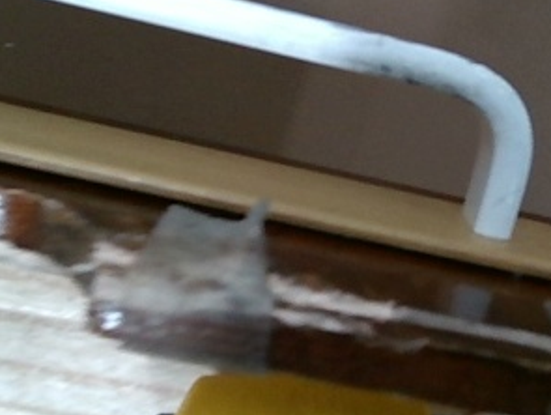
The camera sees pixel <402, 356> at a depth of 10.2 centimeters.
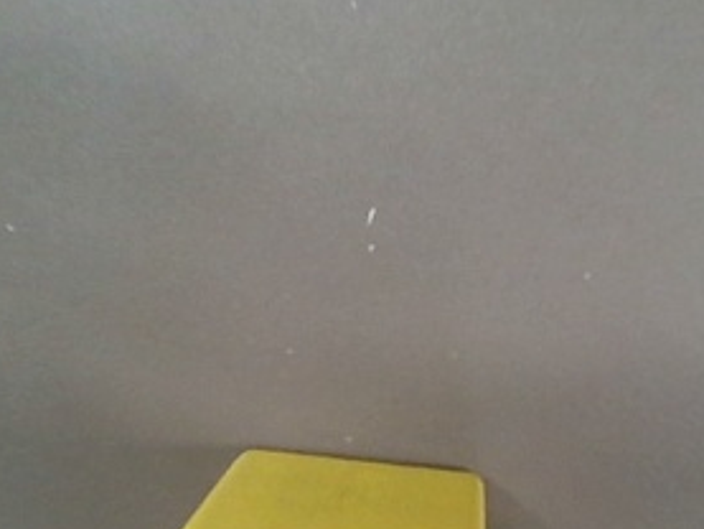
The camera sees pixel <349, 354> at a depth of 19.2 centimeters.
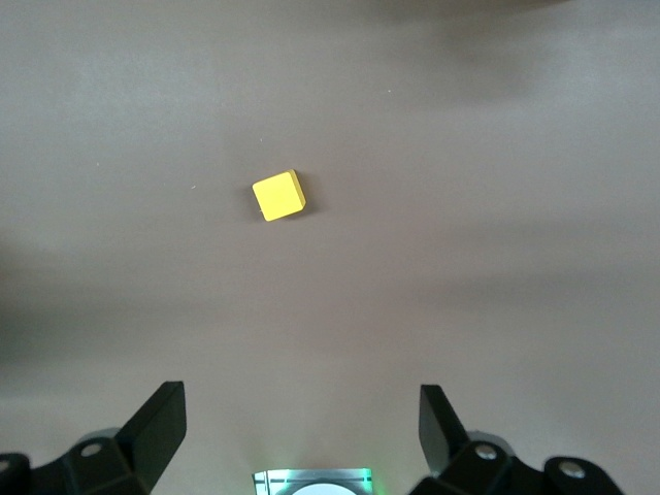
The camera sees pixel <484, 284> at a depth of 56.2 centimeters.
